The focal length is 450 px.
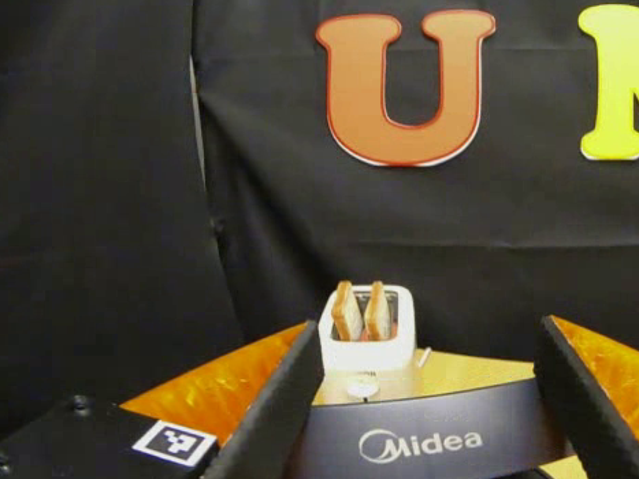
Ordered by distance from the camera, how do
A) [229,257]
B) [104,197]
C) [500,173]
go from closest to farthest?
[500,173] < [104,197] < [229,257]

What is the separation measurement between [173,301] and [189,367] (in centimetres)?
18.3

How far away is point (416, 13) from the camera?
1.946 ft

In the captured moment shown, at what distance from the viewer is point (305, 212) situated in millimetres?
779

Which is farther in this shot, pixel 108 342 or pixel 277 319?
pixel 277 319

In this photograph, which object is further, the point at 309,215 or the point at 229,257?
the point at 229,257

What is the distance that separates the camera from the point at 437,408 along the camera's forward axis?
0.145 metres

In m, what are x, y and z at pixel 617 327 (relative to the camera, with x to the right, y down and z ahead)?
(0.495, 0.205, 0.622)

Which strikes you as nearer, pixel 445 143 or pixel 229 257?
pixel 445 143

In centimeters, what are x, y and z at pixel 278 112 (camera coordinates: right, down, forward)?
(-8.1, -25.3, 76.0)

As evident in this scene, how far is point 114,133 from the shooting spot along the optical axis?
72.5cm

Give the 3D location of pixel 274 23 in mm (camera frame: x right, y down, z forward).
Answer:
(-104, -433, 708)

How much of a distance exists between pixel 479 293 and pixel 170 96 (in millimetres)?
700

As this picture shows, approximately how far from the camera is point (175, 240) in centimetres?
85.7

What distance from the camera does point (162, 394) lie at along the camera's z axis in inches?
4.54

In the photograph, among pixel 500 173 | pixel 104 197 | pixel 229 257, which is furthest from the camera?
pixel 229 257

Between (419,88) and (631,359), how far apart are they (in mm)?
617

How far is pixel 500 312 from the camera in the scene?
700 millimetres

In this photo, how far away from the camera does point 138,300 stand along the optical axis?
827 mm

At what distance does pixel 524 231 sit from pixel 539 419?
56.4 centimetres

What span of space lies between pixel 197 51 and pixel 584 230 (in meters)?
0.815

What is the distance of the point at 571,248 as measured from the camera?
23.98 inches

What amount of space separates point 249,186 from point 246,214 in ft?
0.217
